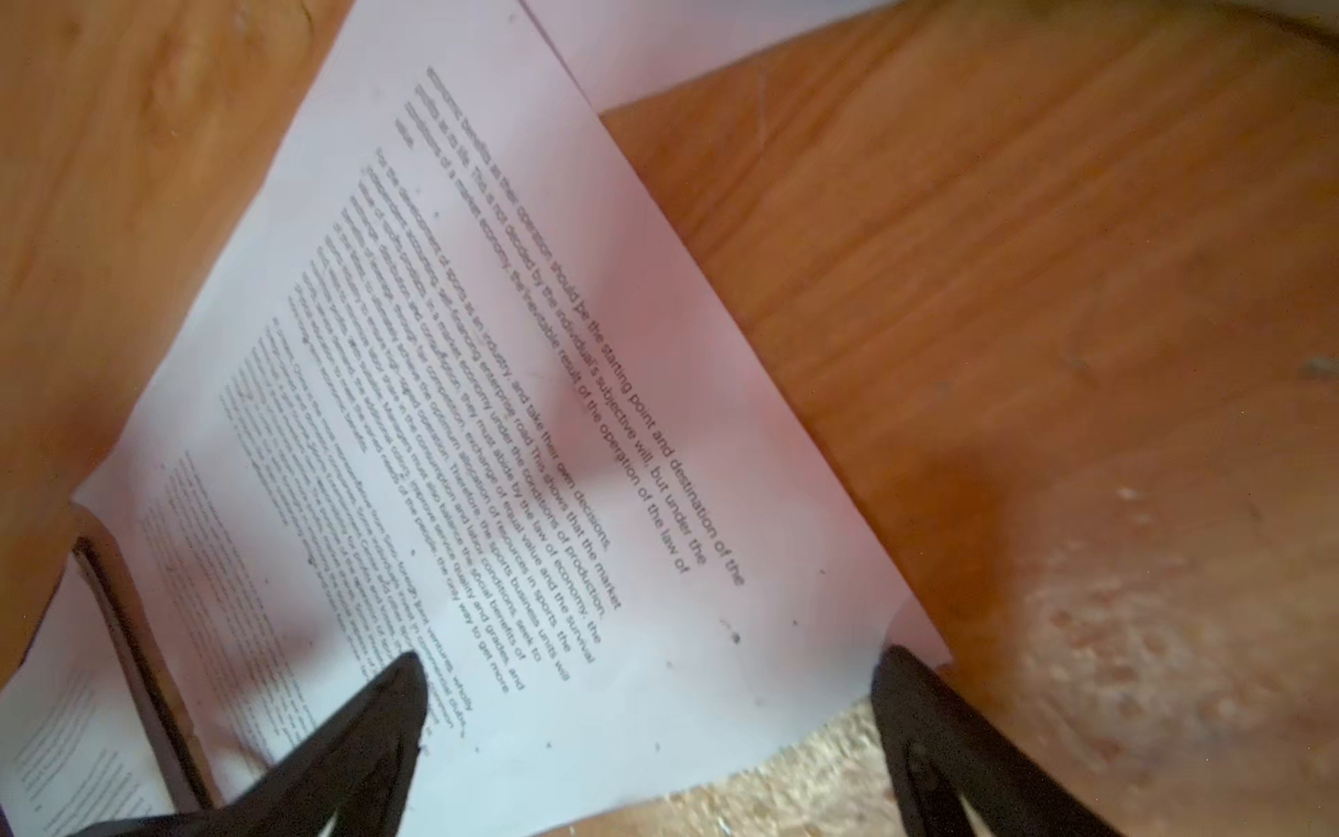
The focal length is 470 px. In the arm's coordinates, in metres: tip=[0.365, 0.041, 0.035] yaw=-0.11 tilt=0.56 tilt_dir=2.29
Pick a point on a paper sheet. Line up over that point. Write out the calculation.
Paper sheet: at (467, 446)
Spot straight below the gripper: (686, 620)
Error right in the picture ≈ -0.066 m
Error up in the picture ≈ 0.036 m
Picture right, in the arm's axes = (cos(yaw), sin(yaw)) = (cos(-0.11), sin(-0.11)) = (0.994, -0.110)
Picture up, in the arm's axes = (-sin(yaw), cos(yaw)) = (0.110, 0.994)
Move = error right × picture right + error up × picture up = -0.066 × (0.994, -0.110) + 0.036 × (0.110, 0.994) = (-0.062, 0.043) m
New position = tip + move = (0.365, 0.041) + (-0.062, 0.043) = (0.303, 0.084) m
Length of the move = √((-0.062)² + 0.043²) = 0.075 m
Already lined up (within 0.02 m)? 0.075 ≥ 0.02, so no
